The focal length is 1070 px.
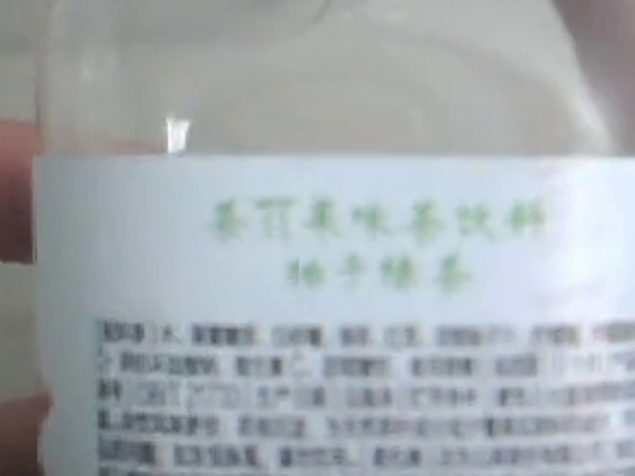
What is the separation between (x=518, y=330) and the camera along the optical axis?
81 mm

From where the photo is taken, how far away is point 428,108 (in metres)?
0.082

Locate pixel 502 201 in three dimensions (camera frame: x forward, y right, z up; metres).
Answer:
(0.081, 0.014, 0.003)

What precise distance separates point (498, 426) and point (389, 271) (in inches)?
0.57

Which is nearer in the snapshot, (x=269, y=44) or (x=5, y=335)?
(x=269, y=44)

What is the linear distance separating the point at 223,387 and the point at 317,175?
0.056ft

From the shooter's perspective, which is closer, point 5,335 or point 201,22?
point 201,22

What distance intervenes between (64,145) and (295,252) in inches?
0.91

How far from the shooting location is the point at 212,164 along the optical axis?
0.080 meters

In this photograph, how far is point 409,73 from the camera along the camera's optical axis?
8.3 cm

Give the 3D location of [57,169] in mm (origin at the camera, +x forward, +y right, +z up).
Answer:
(87, -21, 6)

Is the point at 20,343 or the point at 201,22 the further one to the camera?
the point at 20,343

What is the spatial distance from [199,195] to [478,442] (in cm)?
2.8

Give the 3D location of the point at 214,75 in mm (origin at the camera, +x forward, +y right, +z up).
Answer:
(84, -8, 13)

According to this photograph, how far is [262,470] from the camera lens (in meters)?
0.079

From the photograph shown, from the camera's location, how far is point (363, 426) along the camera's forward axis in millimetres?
79

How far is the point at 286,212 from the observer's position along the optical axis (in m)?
0.079

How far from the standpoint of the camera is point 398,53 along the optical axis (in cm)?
8.3

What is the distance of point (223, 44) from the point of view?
3.34 inches
